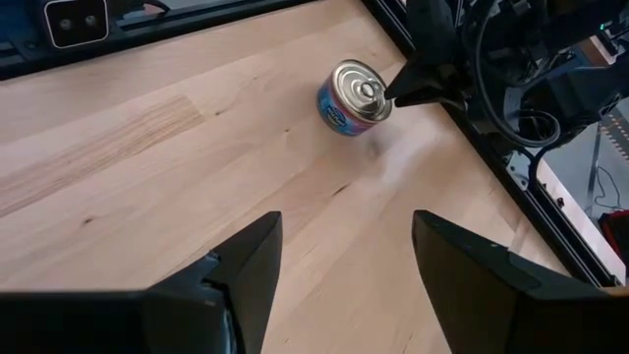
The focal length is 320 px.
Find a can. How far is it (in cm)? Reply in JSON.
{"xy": [355, 107], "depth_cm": 36.4}
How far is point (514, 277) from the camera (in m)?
0.062
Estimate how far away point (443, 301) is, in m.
0.085
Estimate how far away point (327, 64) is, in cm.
43.7
